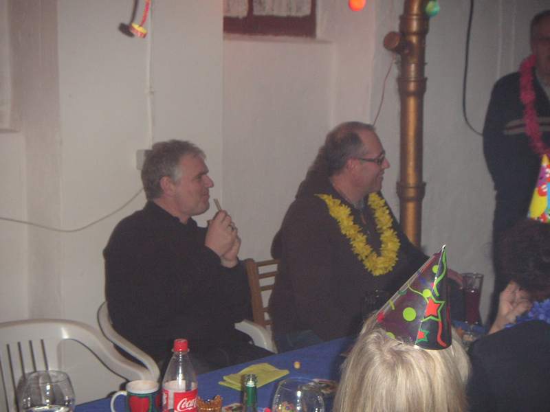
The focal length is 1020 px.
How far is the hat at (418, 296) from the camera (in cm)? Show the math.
Opposite edges: (443, 245), (443, 349)
Physical size ≈ 16.2 cm
Apparent size = 349 − 245 = 104 px
Distance from the camera = focal length × physical size ÷ apparent size = 1020 × 16.2 ÷ 104 = 158.9 cm
